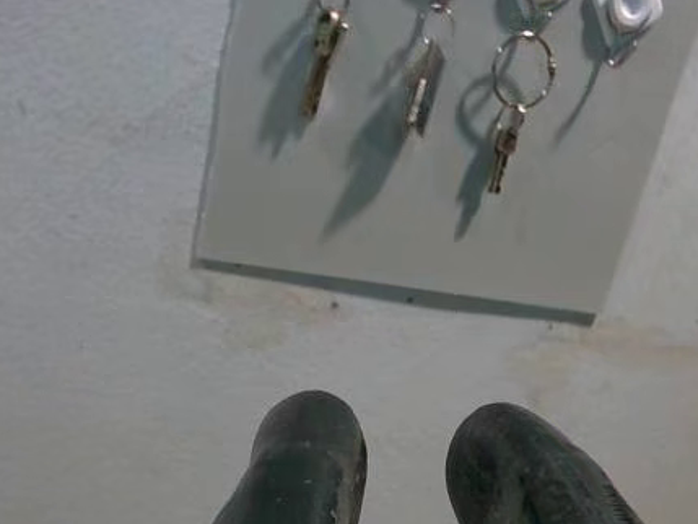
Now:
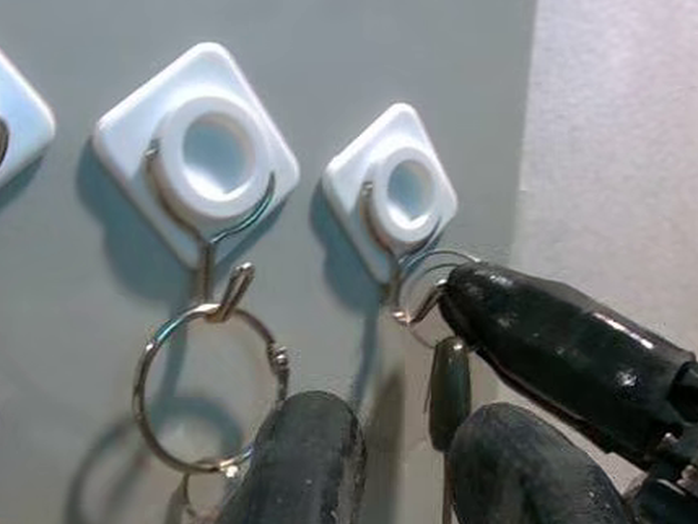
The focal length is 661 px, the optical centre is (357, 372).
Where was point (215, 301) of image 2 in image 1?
[531, 31]
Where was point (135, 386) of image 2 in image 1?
[492, 65]
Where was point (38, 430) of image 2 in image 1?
[460, 68]
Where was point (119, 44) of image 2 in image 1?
out of view
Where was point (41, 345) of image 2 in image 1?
[468, 36]
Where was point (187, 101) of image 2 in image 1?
out of view
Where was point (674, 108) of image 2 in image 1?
out of view
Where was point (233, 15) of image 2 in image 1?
out of view
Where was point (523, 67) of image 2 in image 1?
out of view
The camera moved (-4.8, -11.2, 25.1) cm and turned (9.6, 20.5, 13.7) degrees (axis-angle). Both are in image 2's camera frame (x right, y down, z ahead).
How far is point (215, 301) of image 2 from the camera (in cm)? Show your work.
Same point in image 1: (531, 31)
Lens distortion: small
With the camera's turn undone = (531, 31) rotated by (-9.6, -20.5, -13.7) degrees = (222, 162)
Parallax in y = 162 − 301 = -139 px
Pixels from centre = 162 − 372 = -210 px
Depth = (focal length × move down − pixels from centre × move ahead) ÷ parallax = (661 × (-11.2) − (-210) × 25.1) ÷ (-139) = (-7403.2 − (-5271)) ÷ (-139) = -2132.2 ÷ (-139) = 15.3 cm
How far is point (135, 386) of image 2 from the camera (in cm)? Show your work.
Same point in image 1: (492, 65)
Lens distortion: small
With the camera's turn undone = (492, 65) rotated by (-9.6, -20.5, -13.7) degrees = (193, 195)
Parallax in y = 195 − 386 = -191 px
Pixels from centre = 195 − 372 = -177 px
Depth = (focal length × move down − pixels from centre × move ahead) ÷ parallax = (661 × (-11.2) − (-177) × 25.1) ÷ (-191) = (-7403.2 − (-4442.7)) ÷ (-191) = -2960.5 ÷ (-191) = 15.5 cm
